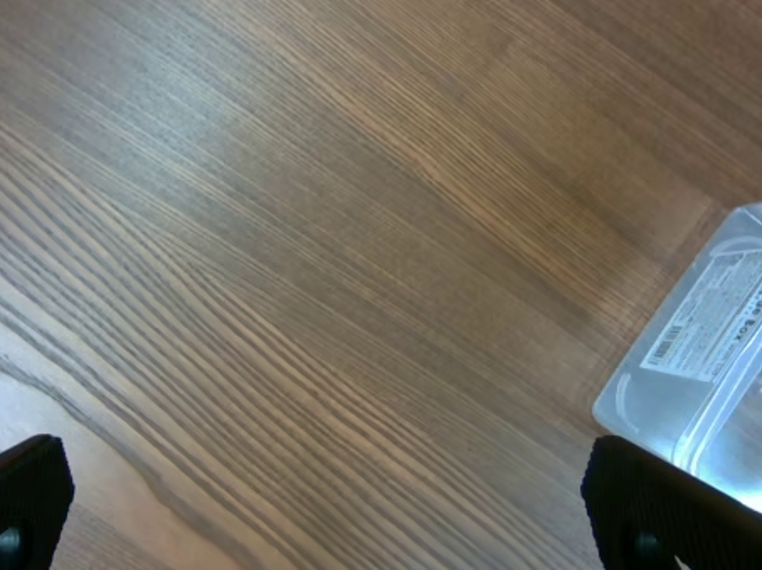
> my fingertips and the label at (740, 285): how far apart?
10.6in
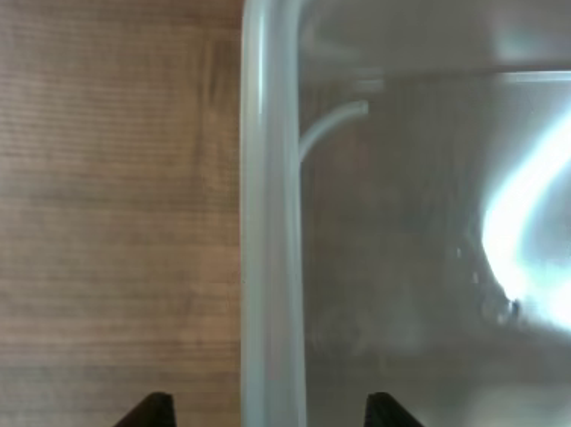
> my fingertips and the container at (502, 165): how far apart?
4.7in
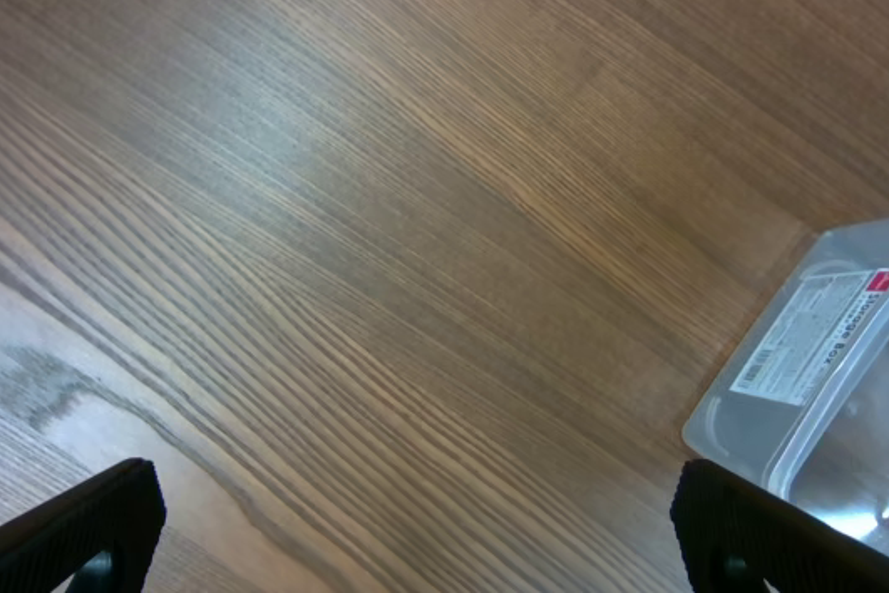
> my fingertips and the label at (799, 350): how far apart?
9.9in
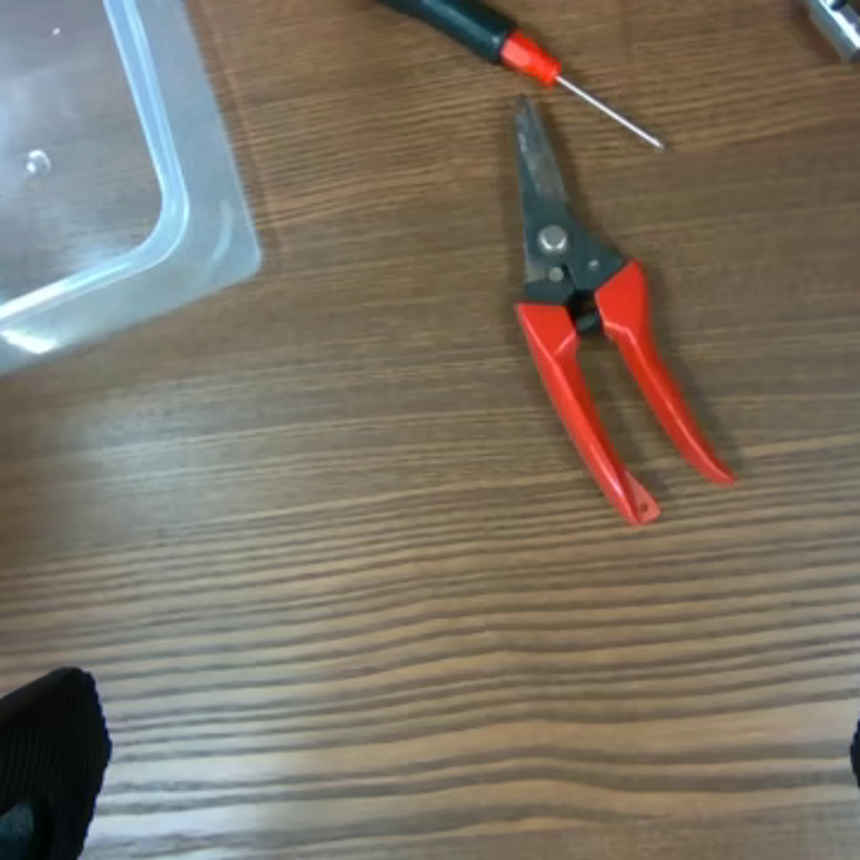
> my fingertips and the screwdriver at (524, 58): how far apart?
10.8in
